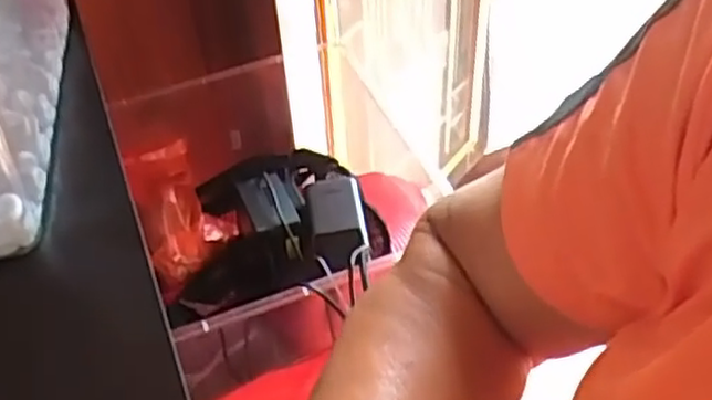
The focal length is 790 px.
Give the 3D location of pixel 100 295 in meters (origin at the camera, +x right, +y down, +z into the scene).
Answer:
(-0.139, 0.053, 0.433)

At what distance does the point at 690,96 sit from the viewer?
0.23 metres

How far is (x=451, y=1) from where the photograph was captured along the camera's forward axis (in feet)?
3.65

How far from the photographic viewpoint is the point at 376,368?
1.038 feet

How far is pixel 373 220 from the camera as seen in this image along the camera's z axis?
82.1cm

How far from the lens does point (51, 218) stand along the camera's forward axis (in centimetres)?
46.4

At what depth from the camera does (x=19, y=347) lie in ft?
1.32

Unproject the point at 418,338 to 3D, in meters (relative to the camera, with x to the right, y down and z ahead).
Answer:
(0.026, 0.058, 0.325)

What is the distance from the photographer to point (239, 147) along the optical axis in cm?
92.2

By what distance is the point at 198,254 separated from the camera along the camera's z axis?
0.79 metres

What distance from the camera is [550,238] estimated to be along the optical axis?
0.30 m
